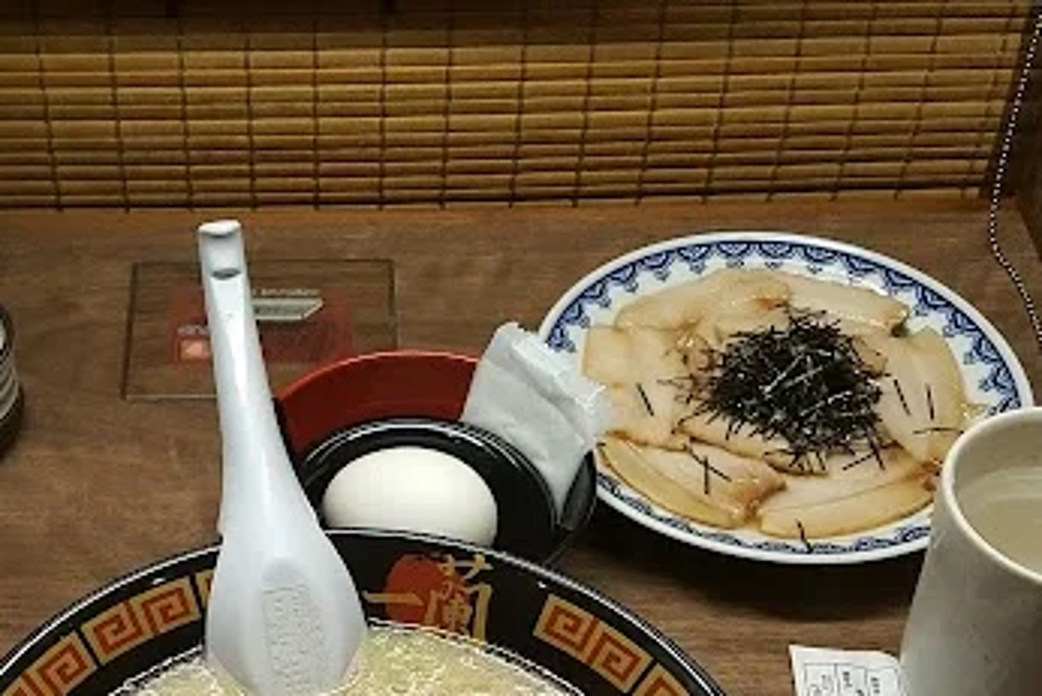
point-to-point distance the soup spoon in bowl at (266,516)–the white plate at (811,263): 23.8 cm
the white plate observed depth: 72.5 cm
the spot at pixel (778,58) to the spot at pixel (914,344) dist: 10.5 cm
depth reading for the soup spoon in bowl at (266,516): 57.7 cm
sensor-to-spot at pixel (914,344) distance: 69.8 cm
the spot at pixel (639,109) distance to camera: 74.1 cm
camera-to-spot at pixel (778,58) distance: 73.0 cm
